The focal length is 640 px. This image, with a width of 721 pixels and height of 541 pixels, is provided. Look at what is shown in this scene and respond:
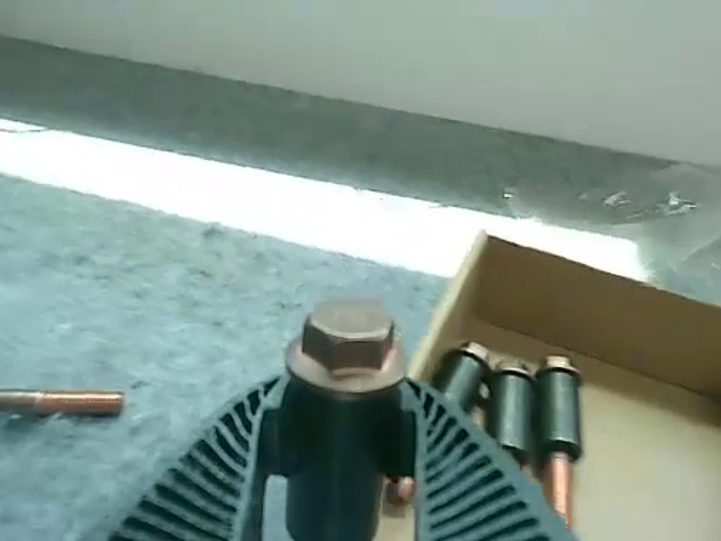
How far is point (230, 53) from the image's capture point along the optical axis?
472 mm

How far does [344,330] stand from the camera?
10.7 cm

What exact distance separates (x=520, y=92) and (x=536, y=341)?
0.220 meters

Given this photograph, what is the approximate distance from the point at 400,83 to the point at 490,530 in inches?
16.33

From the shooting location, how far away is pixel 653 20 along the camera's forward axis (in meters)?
0.410

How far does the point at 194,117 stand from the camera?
1.457ft

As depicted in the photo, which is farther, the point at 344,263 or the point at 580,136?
the point at 580,136

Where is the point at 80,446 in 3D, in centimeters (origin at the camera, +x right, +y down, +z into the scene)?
(-10.4, 6.5, 24.2)

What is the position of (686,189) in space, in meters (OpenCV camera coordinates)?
(0.216, -0.054, 0.424)

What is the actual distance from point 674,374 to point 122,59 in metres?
0.433

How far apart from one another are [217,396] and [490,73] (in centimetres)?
30.2

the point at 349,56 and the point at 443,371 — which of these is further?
the point at 349,56

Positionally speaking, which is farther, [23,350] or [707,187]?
[707,187]

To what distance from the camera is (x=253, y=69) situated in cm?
47.7

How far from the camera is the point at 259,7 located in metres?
0.449

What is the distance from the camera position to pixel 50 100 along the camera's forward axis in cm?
44.0

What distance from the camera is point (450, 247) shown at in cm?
35.8

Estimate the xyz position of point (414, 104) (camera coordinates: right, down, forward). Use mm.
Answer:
(40, -122, 471)

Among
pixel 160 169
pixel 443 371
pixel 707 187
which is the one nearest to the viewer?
pixel 443 371

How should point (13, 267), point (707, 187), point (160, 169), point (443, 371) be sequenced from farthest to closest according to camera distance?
point (707, 187)
point (160, 169)
point (13, 267)
point (443, 371)

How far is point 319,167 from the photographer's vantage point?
0.409 m

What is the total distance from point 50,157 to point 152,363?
182 millimetres

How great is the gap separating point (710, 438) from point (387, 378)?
22.1cm
